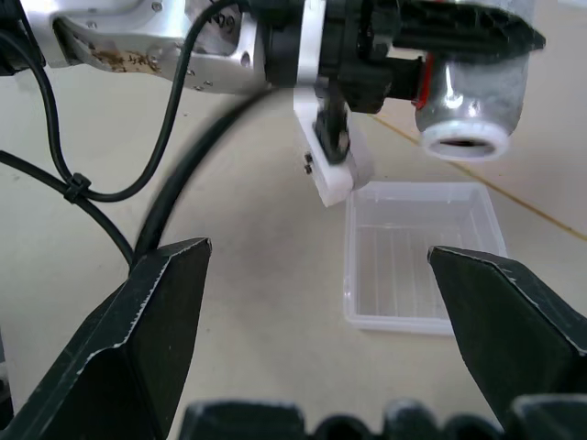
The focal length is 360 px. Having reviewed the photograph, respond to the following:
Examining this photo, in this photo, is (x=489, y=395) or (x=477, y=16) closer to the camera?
(x=489, y=395)

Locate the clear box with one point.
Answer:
(416,252)

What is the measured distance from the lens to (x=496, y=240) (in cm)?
25.3

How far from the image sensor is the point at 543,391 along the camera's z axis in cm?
6.3

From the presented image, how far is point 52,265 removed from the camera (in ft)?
0.992

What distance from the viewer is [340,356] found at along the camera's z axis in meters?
0.230

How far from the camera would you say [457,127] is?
0.156 metres

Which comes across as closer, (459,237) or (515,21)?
(515,21)

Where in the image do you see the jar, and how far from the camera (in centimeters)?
[470, 99], 15.3 centimeters

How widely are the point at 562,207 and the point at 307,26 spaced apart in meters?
0.257

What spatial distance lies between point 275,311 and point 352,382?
0.069m

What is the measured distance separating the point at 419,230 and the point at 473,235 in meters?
0.039

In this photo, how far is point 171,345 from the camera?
72mm

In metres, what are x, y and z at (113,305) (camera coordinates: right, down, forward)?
(-0.031, 0.015, 0.064)

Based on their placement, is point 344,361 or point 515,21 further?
point 344,361

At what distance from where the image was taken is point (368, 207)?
29.9 centimetres

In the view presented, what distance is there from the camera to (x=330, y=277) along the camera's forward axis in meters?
0.268

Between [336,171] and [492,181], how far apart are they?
0.205 m

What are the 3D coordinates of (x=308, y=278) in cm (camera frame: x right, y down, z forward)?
(1.6, 4.4, 27.0)
